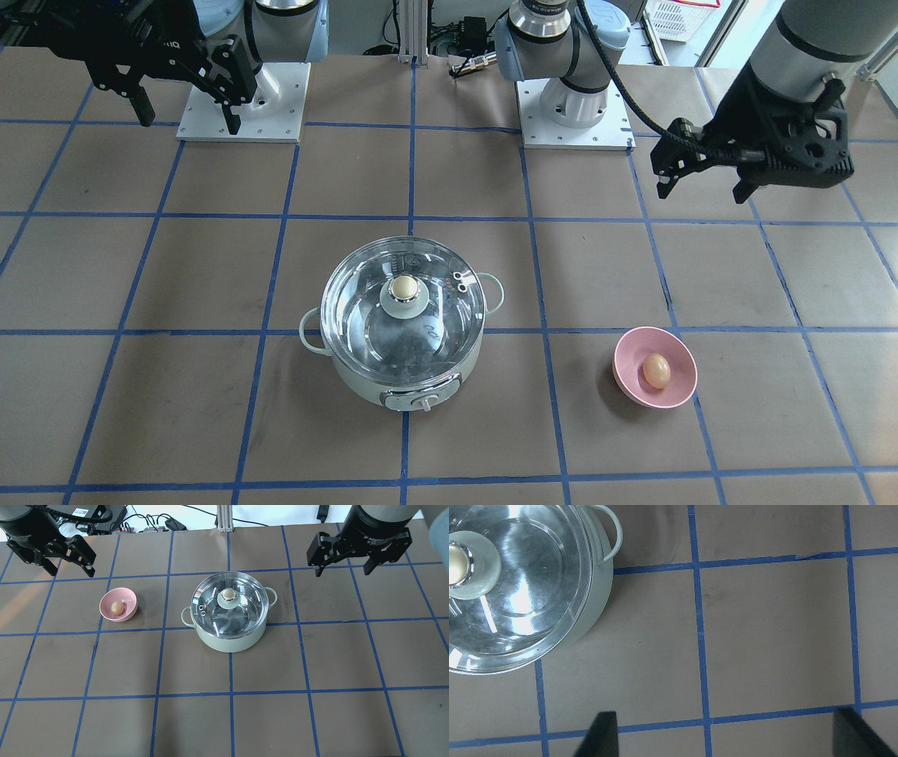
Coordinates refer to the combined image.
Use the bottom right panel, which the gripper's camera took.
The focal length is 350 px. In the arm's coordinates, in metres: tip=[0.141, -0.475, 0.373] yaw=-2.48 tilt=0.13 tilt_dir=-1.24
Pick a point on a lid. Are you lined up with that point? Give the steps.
Lid: at (526, 580)
Spot straight below the gripper: (694, 632)
Error right in the picture ≈ -0.230 m
Error up in the picture ≈ 0.079 m
Picture right, in the arm's axes = (cos(yaw), sin(yaw)) = (cos(-2.48), sin(-2.48)) = (-0.789, -0.614)
Picture up, in the arm's axes = (-sin(yaw), cos(yaw)) = (0.614, -0.789)
Move = error right · picture right + error up · picture up = -0.230 · (-0.789, -0.614) + 0.079 · (0.614, -0.789) = (0.230, 0.079) m
Target = tip + move = (0.141, -0.475) + (0.230, 0.079) = (0.371, -0.396) m
Distance to move = √(0.230² + 0.079²) = 0.243 m
Lined up (within 0.02 m)? 0.243 ≥ 0.02, so no
